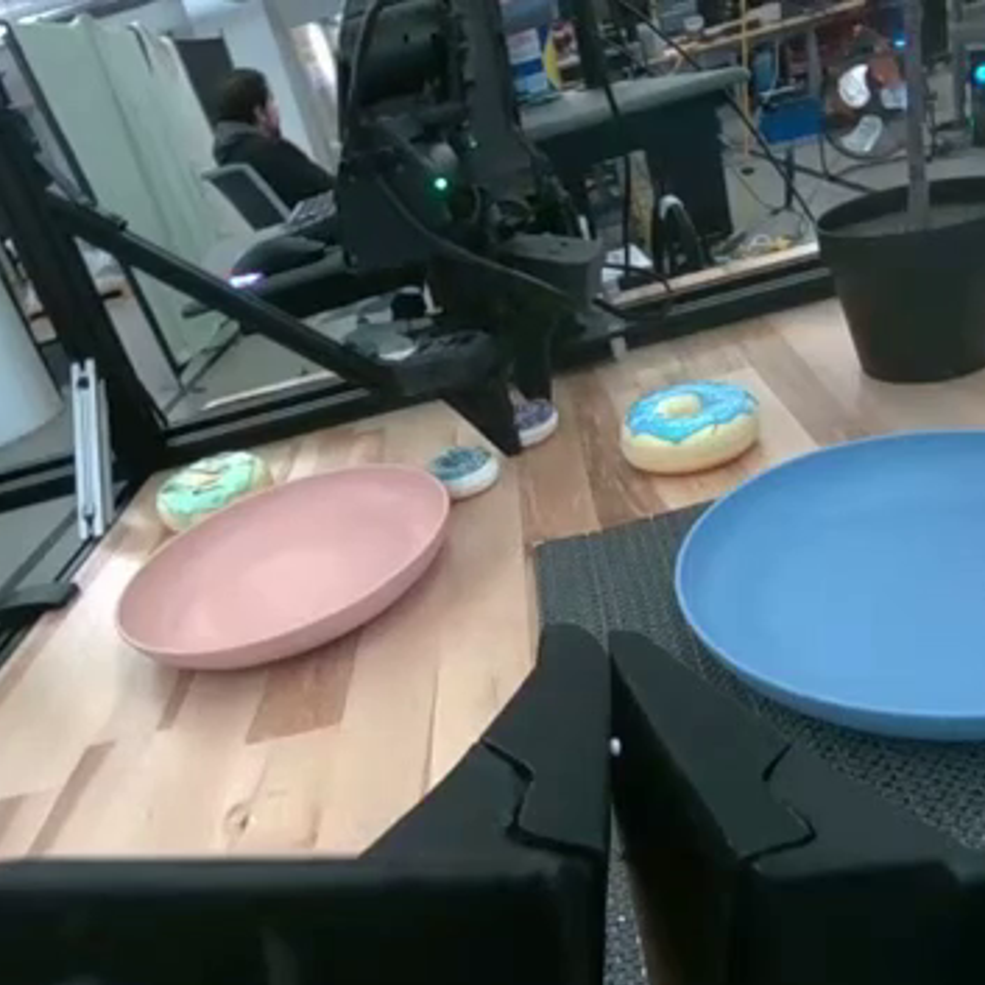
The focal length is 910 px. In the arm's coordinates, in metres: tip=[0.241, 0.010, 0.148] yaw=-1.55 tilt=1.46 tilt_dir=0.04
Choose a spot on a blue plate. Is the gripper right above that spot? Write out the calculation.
Blue plate: at (950, 584)
Where the gripper would land: below the image
Error right in the image ≈ 0.133 m
Error up in the image ≈ 0.221 m
Image right, in the arm's axes = (cos(yaw), sin(yaw)) = (cos(-1.55), sin(-1.55)) = (0.021, -1.000)
Image up, in the arm's axes = (-sin(yaw), cos(yaw)) = (1.000, 0.021)
Move = error right × image right + error up × image up = 0.133 × (0.021, -1.000) + 0.221 × (1.000, 0.021) = (0.224, -0.128) m
New position = tip + move = (0.241, 0.010) + (0.224, -0.128) = (0.465, -0.118) m
Distance to move = √(0.224² + (-0.128)²) = 0.258 m
Lined up (within 0.02 m)? 0.258 ≥ 0.02, so no
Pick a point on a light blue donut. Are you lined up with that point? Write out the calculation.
Light blue donut: at (726, 403)
Where the gripper would land: below the image
Error right in the image ≈ 0.085 m
Error up in the image ≈ 0.412 m
Image right, in the arm's axes = (cos(yaw), sin(yaw)) = (cos(-1.55), sin(-1.55)) = (0.021, -1.000)
Image up, in the arm's axes = (-sin(yaw), cos(yaw)) = (1.000, 0.021)
Move = error right × image right + error up × image up = 0.085 × (0.021, -1.000) + 0.412 × (1.000, 0.021) = (0.414, -0.076) m
New position = tip + move = (0.241, 0.010) + (0.414, -0.076) = (0.655, -0.066) m
Distance to move = √(0.414² + (-0.076)²) = 0.421 m
Lined up (within 0.02 m)? 0.421 ≥ 0.02, so no
